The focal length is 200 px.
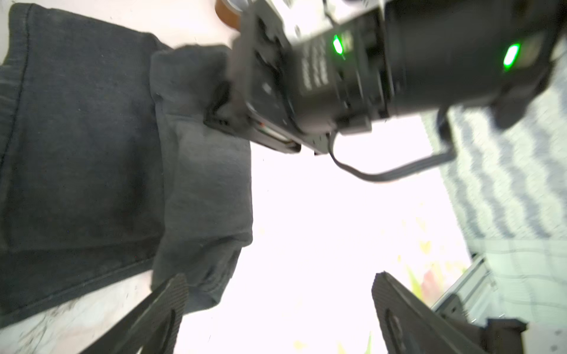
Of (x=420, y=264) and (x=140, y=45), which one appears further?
(x=420, y=264)

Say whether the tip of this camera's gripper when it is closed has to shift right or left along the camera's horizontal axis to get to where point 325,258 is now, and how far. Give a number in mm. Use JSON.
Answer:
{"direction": "right", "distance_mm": 67}

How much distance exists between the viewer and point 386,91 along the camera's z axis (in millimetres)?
105

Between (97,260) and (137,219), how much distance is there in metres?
0.042

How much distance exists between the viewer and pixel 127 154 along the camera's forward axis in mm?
206

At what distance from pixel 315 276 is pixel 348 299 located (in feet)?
0.227

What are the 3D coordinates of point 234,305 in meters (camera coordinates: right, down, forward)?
(-0.053, 0.141, 0.226)

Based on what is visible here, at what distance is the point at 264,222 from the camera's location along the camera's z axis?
26.7cm

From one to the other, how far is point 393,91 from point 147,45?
0.946ft

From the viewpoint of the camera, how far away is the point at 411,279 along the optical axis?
38.3 cm

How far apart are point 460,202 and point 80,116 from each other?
0.813 m

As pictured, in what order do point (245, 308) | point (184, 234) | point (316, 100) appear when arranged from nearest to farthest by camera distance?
point (316, 100) → point (184, 234) → point (245, 308)

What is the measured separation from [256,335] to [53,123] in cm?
29.1

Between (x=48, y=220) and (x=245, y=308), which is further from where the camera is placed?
(x=245, y=308)

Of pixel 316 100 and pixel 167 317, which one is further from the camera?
pixel 316 100

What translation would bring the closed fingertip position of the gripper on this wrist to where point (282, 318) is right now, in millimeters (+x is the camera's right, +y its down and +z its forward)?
(2, 119, 152)

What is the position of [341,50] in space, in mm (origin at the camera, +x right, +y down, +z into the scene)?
(32, -61, 104)

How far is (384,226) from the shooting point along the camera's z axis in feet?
1.258

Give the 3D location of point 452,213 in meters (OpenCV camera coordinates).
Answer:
(0.451, 0.099, 0.521)

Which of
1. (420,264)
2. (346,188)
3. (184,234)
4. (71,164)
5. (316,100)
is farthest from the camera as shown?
(420,264)

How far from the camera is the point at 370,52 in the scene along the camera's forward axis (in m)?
0.100

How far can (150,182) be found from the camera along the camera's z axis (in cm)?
21.0

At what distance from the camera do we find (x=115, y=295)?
0.593 ft

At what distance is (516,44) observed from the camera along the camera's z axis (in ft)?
0.241

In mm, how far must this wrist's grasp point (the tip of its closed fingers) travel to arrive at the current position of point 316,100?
95

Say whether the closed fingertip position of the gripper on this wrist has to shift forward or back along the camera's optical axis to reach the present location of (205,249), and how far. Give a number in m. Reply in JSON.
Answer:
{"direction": "forward", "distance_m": 0.061}

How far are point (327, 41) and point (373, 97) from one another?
39 millimetres
